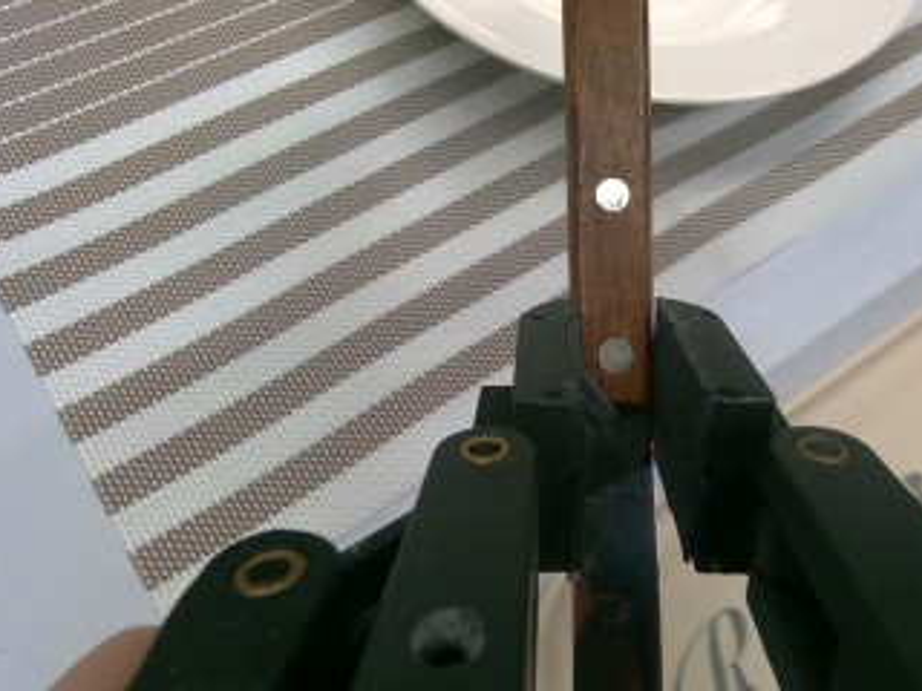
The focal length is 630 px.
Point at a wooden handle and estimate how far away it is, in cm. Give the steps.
Position in the image: (594, 257)
Endpoints: (567, 205), (648, 203)
Size in the image = sqrt((648 - 567)^2 + (205 - 203)^2) = 81 px
True size: about 1.2 cm
Depth = focal length * true size / size in the image = 630 * 1.2 / 81 = 9.3 cm
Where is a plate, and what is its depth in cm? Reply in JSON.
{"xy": [739, 50], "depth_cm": 20.5}
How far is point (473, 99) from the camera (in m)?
0.218
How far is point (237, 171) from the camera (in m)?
0.200
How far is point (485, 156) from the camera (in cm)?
21.1
